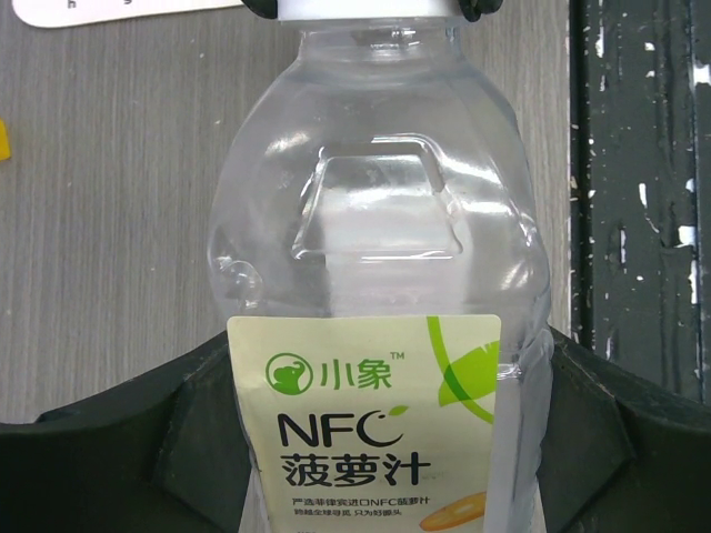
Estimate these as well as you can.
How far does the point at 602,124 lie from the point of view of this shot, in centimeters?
~26.9 cm
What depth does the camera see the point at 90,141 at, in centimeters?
~31.8 cm
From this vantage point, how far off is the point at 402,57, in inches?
~3.5 in
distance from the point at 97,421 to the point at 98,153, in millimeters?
~291 mm
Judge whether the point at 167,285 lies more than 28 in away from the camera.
No
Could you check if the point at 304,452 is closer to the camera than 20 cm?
Yes
